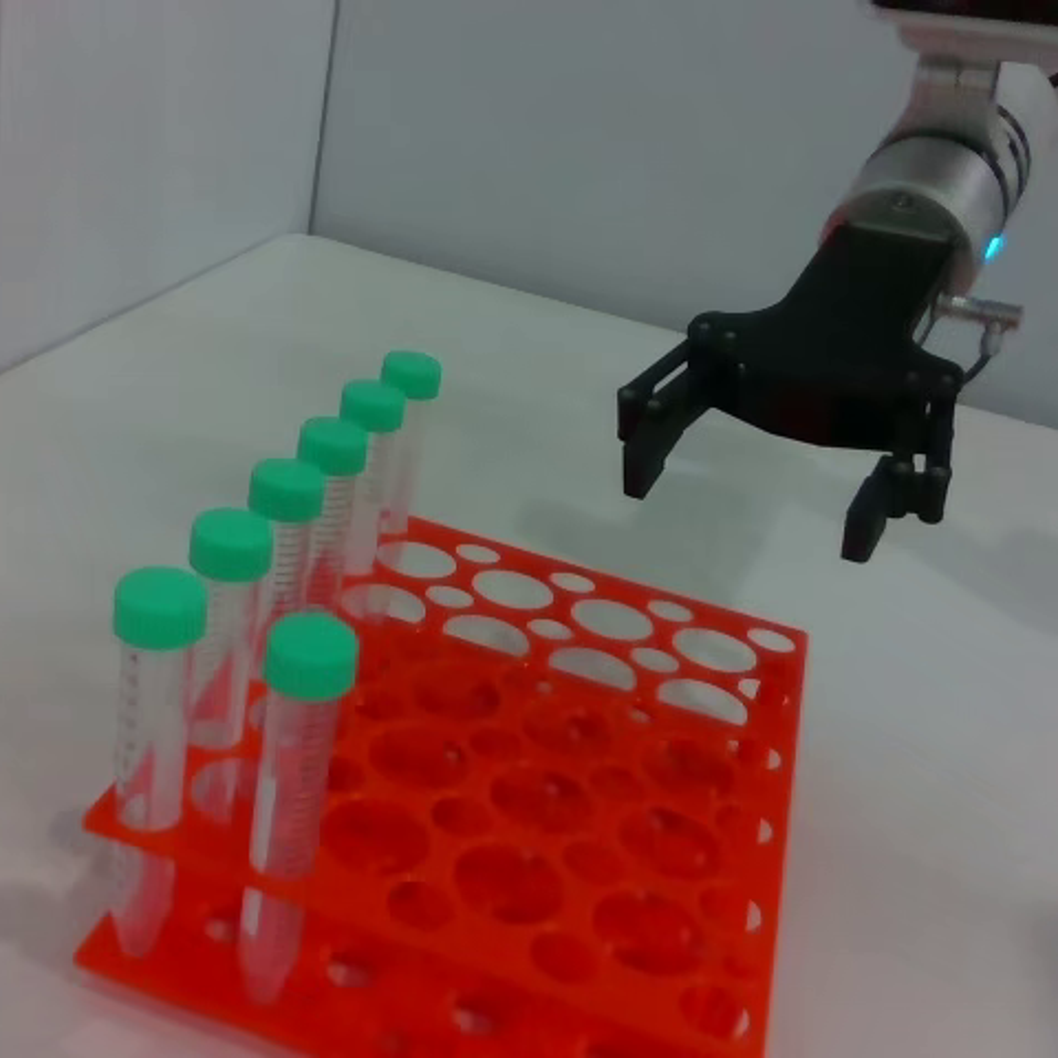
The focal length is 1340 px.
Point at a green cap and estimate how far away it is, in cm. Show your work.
Location: (311, 651)
Edge pixels: (268, 652), (356, 661)
Size in the image = √((356 − 268)² + (661 − 652)²) = 88 px
Actual size ≈ 1.9 cm
Distance = focal length × actual size ÷ size in the image = 1340 × 1.9 ÷ 88 = 28.9 cm
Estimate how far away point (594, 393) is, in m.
0.80
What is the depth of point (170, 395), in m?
0.68
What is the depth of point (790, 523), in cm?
69.0
